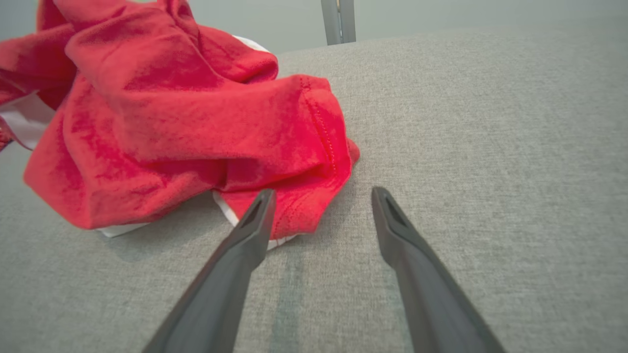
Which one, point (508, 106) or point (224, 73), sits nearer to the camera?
point (224, 73)

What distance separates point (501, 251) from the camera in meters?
0.109

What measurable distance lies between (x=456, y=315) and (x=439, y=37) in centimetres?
31.3

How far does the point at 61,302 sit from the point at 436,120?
0.268m

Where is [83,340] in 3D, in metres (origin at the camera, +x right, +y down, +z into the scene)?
(-0.123, 0.088, 0.123)

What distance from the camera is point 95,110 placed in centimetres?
13.0

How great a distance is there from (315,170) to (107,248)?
14.6 centimetres

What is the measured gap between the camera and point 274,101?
0.411 feet

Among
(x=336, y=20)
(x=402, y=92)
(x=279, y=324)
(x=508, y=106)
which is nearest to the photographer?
(x=279, y=324)

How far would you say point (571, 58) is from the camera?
0.199 meters

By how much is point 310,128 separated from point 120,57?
97 millimetres

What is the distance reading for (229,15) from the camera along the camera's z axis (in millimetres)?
588

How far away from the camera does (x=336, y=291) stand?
0.113 m

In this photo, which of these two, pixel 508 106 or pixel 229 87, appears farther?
pixel 508 106

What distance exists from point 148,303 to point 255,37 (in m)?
0.658

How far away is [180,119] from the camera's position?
4.44 inches

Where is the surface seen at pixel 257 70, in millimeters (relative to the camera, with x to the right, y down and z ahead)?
(-35, -68, 155)

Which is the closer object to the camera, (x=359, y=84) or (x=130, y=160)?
(x=130, y=160)

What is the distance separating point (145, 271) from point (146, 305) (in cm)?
2.0

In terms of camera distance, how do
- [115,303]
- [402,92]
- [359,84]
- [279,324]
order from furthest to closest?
[359,84] > [402,92] > [115,303] > [279,324]

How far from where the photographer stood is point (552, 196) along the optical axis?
12.1 centimetres

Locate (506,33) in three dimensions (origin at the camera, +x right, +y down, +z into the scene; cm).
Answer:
(21.2, -15.8, 25.6)

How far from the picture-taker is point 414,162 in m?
0.149
